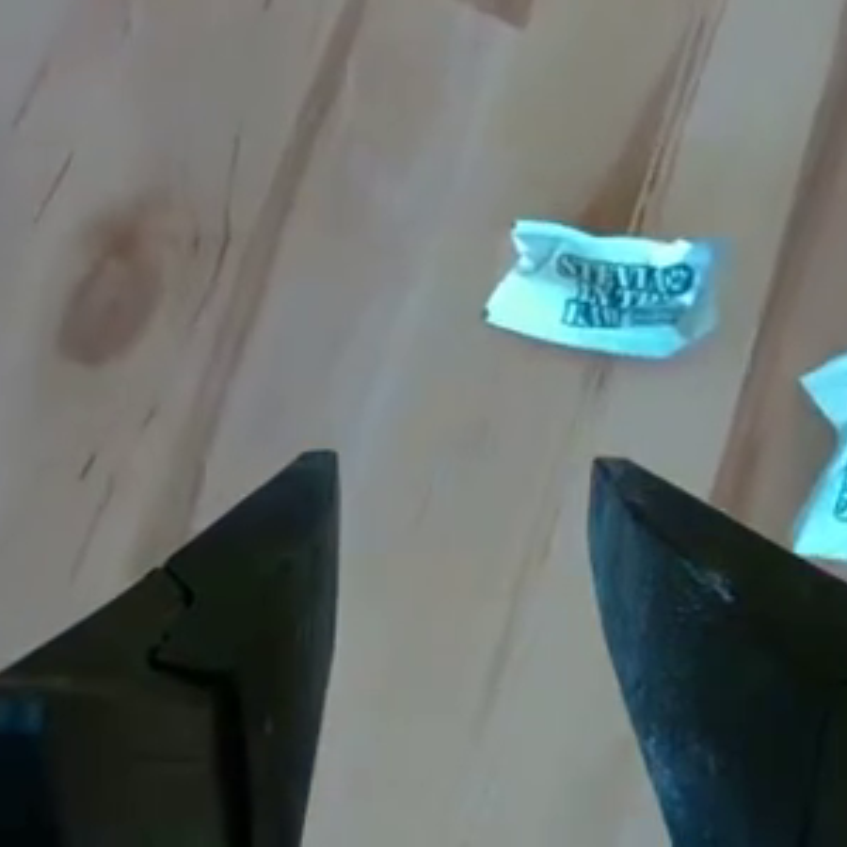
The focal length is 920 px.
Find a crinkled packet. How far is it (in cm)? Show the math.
Location: (602, 295)
Endpoints: (507, 279), (711, 305)
Size in pixels = √((711 − 507)² + (305 − 279)²) = 206 px
Actual size ≈ 5.3 cm
Depth = focal length × actual size ÷ size in pixels = 920 × 5.3 ÷ 206 = 23.7 cm
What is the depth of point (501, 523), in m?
0.219
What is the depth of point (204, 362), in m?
0.202
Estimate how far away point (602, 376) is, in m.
0.230
